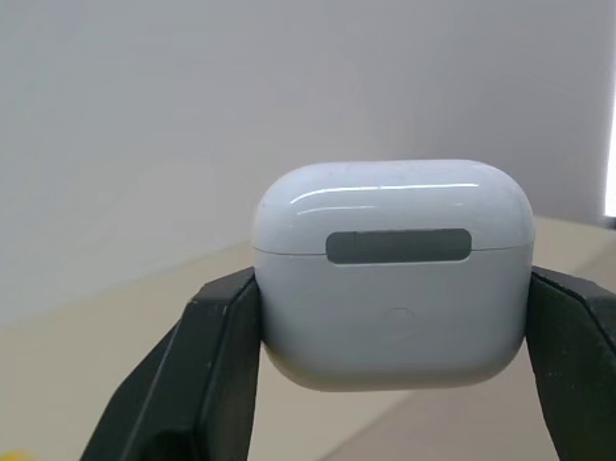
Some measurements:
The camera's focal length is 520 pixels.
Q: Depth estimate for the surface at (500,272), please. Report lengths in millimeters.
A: 86 mm
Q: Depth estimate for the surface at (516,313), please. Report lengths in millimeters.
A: 89 mm
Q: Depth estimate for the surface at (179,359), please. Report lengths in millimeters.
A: 68 mm
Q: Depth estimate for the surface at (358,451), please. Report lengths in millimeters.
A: 333 mm
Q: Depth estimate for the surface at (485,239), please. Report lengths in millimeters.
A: 85 mm
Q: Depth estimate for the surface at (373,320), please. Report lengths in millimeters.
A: 87 mm
